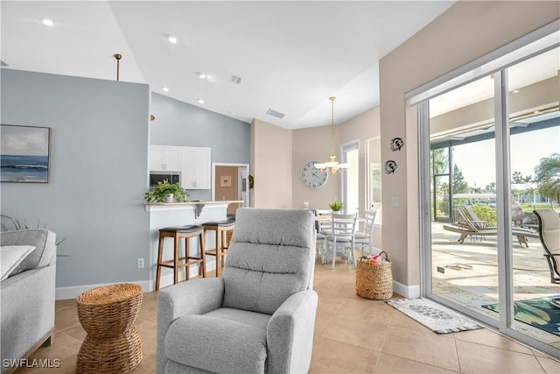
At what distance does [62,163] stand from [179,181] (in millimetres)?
3234

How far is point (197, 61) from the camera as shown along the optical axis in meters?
4.29

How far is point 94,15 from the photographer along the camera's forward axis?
3.22 metres

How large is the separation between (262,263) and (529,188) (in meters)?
2.15

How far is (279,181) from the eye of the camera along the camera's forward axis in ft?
23.0

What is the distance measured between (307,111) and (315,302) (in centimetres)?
456

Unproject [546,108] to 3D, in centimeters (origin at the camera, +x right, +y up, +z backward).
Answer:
(199, 59, -214)

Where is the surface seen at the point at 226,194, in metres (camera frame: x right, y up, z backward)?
(-1.70, -0.22, -9.06)

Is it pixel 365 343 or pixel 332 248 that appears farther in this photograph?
pixel 332 248

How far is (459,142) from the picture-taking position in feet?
9.65

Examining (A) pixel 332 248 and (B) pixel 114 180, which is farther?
(A) pixel 332 248

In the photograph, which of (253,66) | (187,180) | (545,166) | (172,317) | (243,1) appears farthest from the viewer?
(187,180)

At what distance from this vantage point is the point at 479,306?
8.79 feet

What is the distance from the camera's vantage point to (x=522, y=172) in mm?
2297

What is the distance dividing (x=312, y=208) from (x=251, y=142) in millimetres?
2198

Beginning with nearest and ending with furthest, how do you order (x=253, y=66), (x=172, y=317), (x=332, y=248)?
(x=172, y=317)
(x=253, y=66)
(x=332, y=248)

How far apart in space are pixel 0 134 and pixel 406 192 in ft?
14.8

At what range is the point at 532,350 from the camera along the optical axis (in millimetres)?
2107

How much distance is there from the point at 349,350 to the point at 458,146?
2.26 m

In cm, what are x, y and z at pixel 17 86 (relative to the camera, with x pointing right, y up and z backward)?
(-291, 112, -319)

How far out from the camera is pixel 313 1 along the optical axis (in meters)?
2.64

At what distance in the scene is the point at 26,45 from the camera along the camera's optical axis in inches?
137

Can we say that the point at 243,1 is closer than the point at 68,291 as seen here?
Yes
